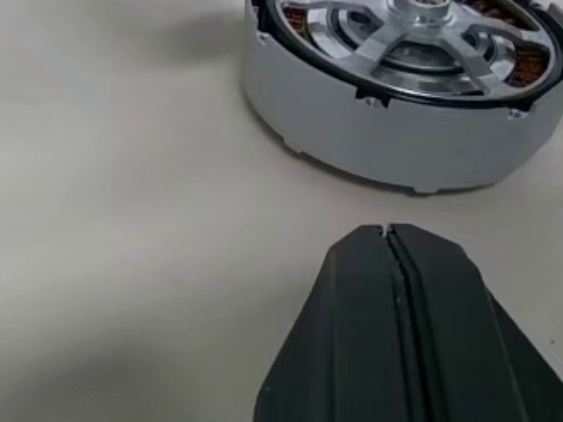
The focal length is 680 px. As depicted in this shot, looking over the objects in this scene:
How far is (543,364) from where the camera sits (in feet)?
0.221

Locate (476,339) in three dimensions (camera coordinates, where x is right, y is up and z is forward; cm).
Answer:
(1.9, -1.3, 6.6)

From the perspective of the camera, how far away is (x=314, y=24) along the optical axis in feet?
0.586

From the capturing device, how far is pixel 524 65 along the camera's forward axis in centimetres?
17.9

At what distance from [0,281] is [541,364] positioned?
11.3 centimetres

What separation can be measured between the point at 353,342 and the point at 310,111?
114mm

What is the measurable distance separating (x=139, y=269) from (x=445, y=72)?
0.299 ft

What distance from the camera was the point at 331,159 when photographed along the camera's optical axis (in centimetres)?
17.9

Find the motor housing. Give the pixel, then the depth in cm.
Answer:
[408, 130], 16.6 cm

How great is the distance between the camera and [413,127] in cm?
16.5

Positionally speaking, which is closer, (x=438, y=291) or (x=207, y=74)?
(x=438, y=291)

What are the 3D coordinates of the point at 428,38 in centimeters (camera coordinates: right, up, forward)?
(3.9, 4.6, 17.6)

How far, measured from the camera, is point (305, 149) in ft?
0.594

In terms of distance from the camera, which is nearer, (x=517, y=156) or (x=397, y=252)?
(x=397, y=252)

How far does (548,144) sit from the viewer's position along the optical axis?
0.203m

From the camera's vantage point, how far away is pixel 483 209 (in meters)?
0.180

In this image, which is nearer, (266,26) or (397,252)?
(397,252)

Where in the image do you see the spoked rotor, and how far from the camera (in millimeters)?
(411, 31), 177 millimeters
